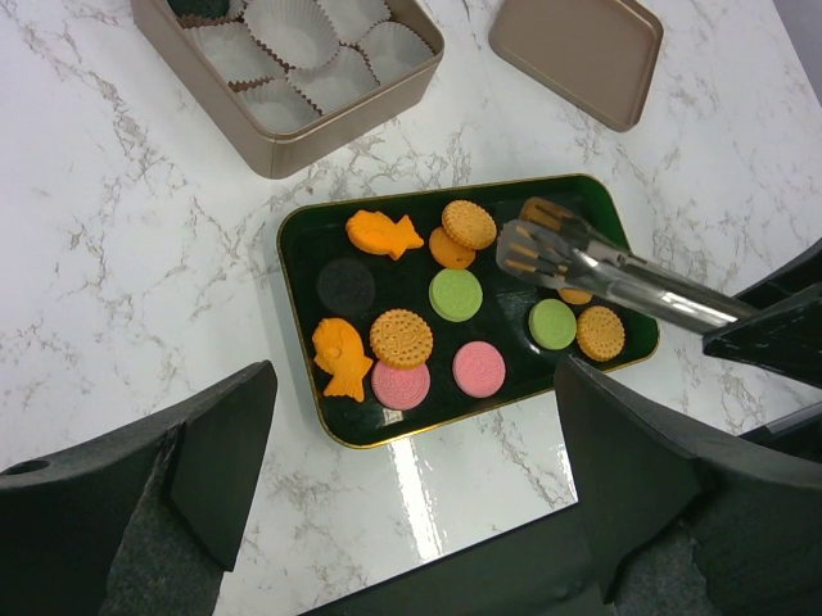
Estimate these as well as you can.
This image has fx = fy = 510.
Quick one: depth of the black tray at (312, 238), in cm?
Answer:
38.8 centimetres
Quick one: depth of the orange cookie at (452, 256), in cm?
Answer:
41.0 centimetres
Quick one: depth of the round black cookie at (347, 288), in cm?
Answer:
37.6 centimetres
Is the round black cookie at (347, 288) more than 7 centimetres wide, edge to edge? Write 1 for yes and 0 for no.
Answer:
0
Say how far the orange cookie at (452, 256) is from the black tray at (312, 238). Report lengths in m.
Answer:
0.112 metres
